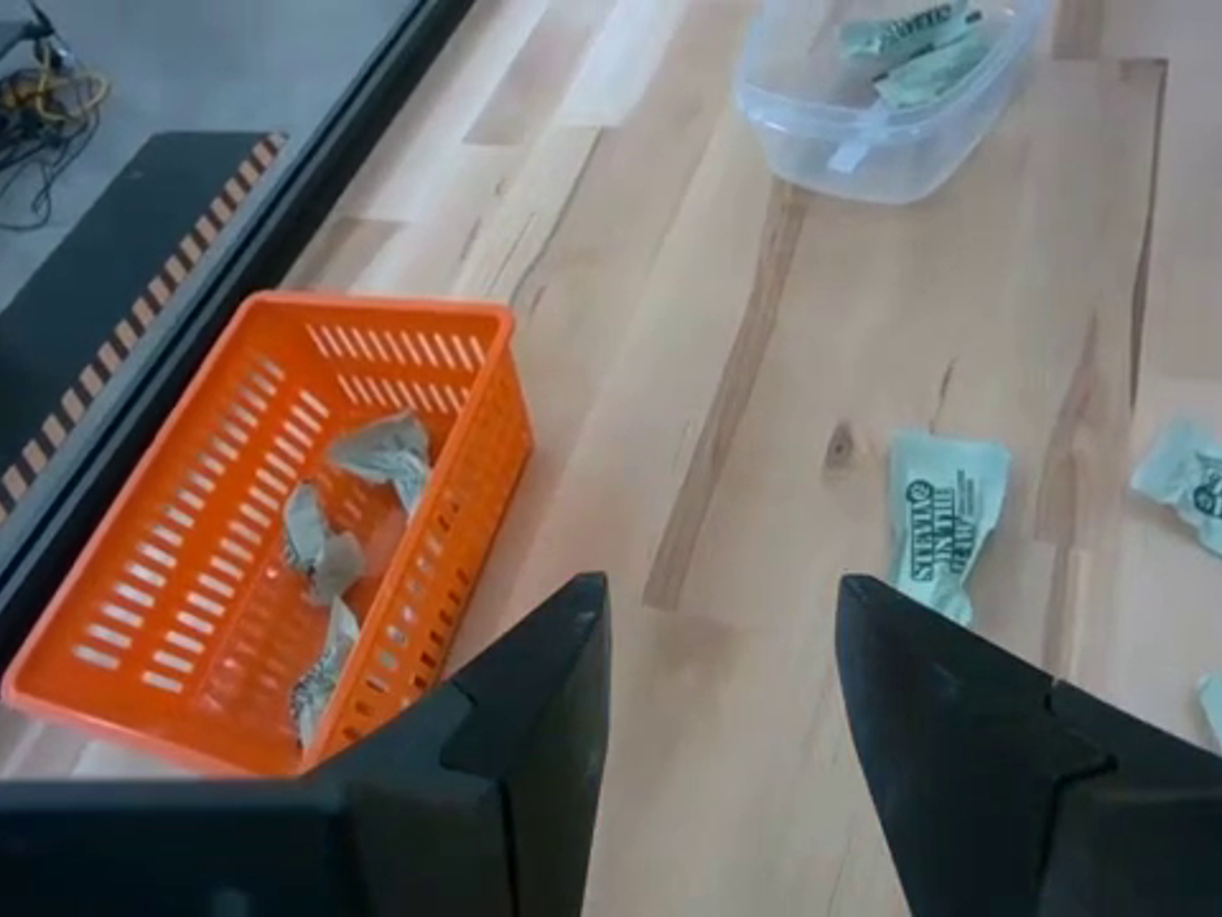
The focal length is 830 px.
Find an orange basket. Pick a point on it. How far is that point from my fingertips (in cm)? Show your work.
Where the fingertips would meet: pixel (728, 610), depth ≈ 11.0 cm
Orange basket: pixel (171, 648), depth ≈ 27.1 cm
Forward = object depth − fingertip depth = 27.1 − 11.0 = 16.1 cm
Right of the fingertips ≈ -16.9 cm
Down from the fingertips ≈ 4.1 cm
Straight-line distance = √(forward² + right² + down²) = √(16.1² + (-16.9)² + 4.1²) = 23.7 cm
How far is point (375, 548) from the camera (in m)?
0.289
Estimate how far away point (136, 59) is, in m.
2.450
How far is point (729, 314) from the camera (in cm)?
31.0
